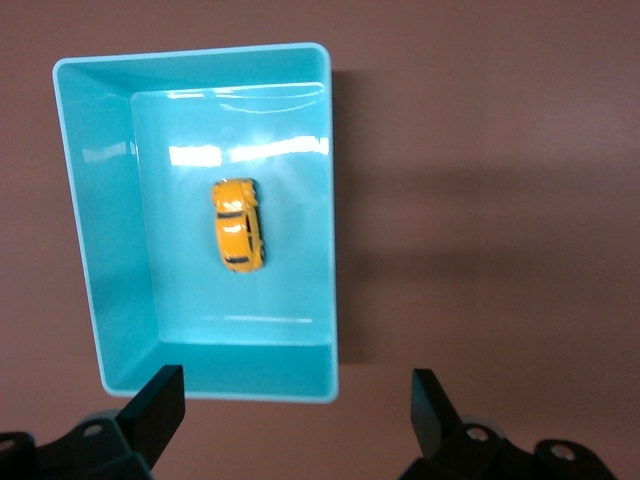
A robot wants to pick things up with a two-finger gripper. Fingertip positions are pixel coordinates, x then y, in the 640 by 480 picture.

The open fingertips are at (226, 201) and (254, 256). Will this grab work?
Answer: No

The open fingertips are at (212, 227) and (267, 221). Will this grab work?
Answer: Yes

